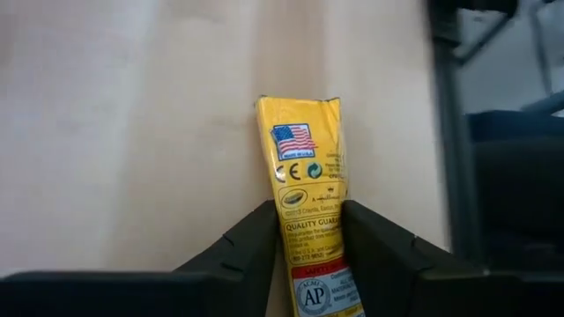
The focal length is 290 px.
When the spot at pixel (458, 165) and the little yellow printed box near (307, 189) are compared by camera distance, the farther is the spot at pixel (458, 165).
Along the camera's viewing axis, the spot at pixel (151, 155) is 9.7 cm out.
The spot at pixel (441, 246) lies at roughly 12.2 cm from the camera.
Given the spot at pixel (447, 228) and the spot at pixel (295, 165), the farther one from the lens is the spot at pixel (447, 228).
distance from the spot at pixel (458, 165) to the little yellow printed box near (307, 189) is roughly 8.4 cm
